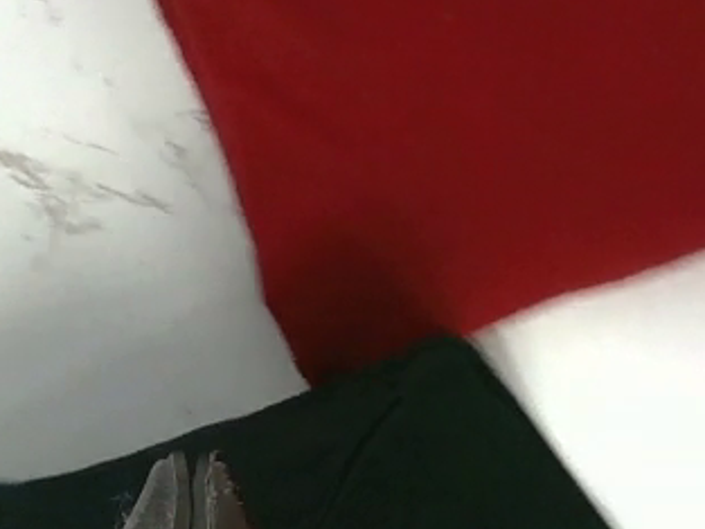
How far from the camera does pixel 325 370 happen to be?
11.24 inches

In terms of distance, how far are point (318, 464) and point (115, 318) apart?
95mm

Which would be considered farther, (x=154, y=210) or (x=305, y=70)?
(x=154, y=210)

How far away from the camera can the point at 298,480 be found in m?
0.281

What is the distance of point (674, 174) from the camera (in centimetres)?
26.4

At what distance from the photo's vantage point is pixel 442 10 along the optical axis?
273 millimetres

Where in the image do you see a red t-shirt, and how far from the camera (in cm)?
(570, 46), 27.0 cm

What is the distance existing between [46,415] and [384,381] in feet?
0.436

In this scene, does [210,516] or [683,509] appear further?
[683,509]

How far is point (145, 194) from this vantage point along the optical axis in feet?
1.043

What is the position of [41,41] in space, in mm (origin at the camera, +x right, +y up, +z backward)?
(-118, 86, -332)

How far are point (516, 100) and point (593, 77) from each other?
2.1 cm

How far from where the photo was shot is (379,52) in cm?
27.4

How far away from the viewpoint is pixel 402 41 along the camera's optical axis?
274 mm

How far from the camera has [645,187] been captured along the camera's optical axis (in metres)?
0.265

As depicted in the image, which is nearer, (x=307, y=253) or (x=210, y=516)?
(x=210, y=516)

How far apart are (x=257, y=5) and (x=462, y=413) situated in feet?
0.456

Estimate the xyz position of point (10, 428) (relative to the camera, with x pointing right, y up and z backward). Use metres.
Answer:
(-0.132, -0.063, -0.323)
